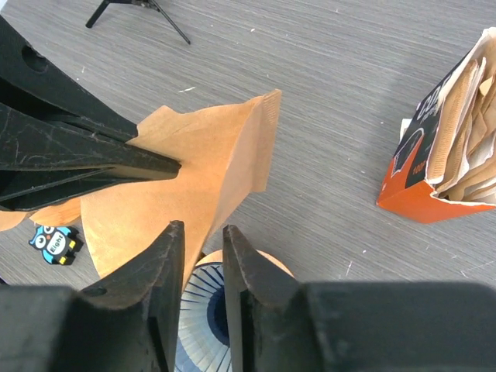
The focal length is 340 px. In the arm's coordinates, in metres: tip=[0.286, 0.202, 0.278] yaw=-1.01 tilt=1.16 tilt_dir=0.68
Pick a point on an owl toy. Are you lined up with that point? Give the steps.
Owl toy: at (54, 240)
Going straight down, the gripper lands at: (264, 264)
Gap right in the image ≈ -0.283 m
Gap up in the image ≈ 0.033 m
Image right, in the arm's axes = (cos(yaw), sin(yaw)) = (cos(-1.01), sin(-1.01)) = (0.532, -0.847)
Image up, in the arm's axes = (-sin(yaw), cos(yaw)) = (0.847, 0.532)
Move = gap right × image right + gap up × image up = -0.283 × (0.532, -0.847) + 0.033 × (0.847, 0.532) = (-0.123, 0.257) m
Target = tip + move = (0.286, 0.202) + (-0.123, 0.257) = (0.163, 0.459) m
Length of the move = √((-0.123)² + 0.257²) = 0.285 m
Lined up (within 0.02 m)? 0.285 ≥ 0.02, so no
